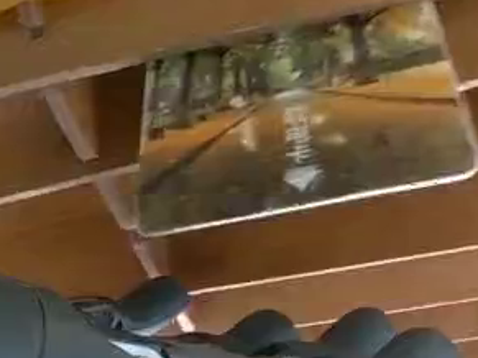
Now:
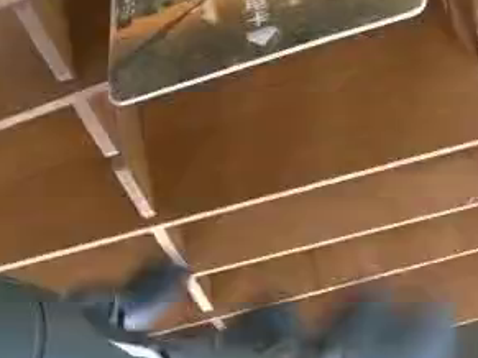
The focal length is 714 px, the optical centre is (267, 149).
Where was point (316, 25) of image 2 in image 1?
[359, 173]
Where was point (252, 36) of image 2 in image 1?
[290, 177]
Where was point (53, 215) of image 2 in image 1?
[64, 273]
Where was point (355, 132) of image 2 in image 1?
[381, 217]
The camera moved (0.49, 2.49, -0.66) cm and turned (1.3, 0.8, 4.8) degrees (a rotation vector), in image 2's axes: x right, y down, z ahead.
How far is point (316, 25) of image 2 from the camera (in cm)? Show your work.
In image 1: (359, 173)
Lens distortion: small
Corrected for the turn = (359, 173) rotated by (-1.3, -0.8, -4.8) degrees = (351, 182)
Disparity in y = 182 - 25 = 157 px
Pixels from centre = 182 - 149 = 33 px
Depth = (focal length * move down - pixels from centre * move ahead) / disparity = (714 * 2.49 - 33 * (-0.66)) / 157 = (1777.86 - (-21.78)) / 157 = 1799.64 / 157 = 11.5 cm
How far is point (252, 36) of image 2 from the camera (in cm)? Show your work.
In image 1: (290, 177)
Lens distortion: small
Corrected for the turn = (290, 177) rotated by (-1.3, -0.8, -4.8) degrees = (283, 192)
Disparity in y = 192 - 36 = 156 px
Pixels from centre = 192 - 149 = 43 px
Depth = (focal length * move down - pixels from centre * move ahead) / disparity = (714 * 2.49 - 43 * (-0.66)) / 156 = (1777.86 - (-28.38)) / 156 = 1806.24 / 156 = 11.6 cm
